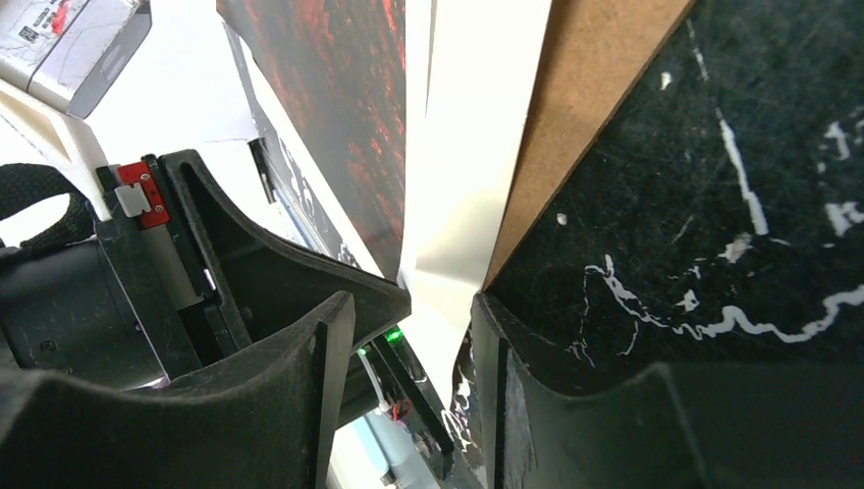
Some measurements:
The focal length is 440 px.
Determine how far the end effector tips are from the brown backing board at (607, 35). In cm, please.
10.1 centimetres
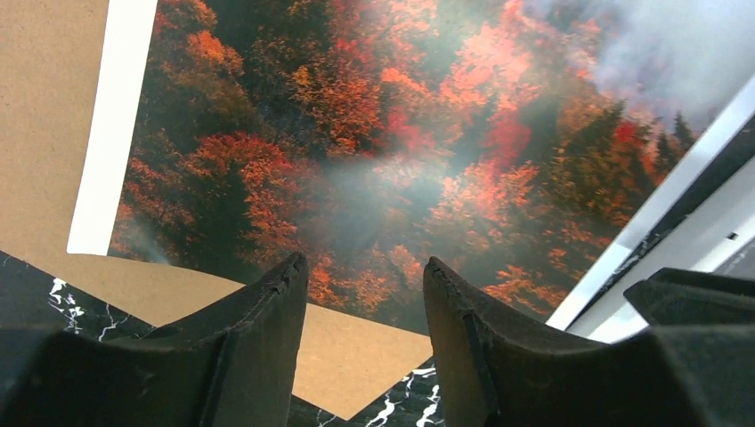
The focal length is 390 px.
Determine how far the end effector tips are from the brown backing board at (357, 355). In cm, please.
13.4 centimetres
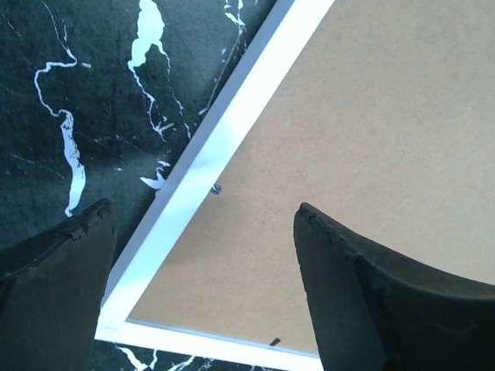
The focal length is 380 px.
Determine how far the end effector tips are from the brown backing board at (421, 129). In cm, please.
13.9 centimetres
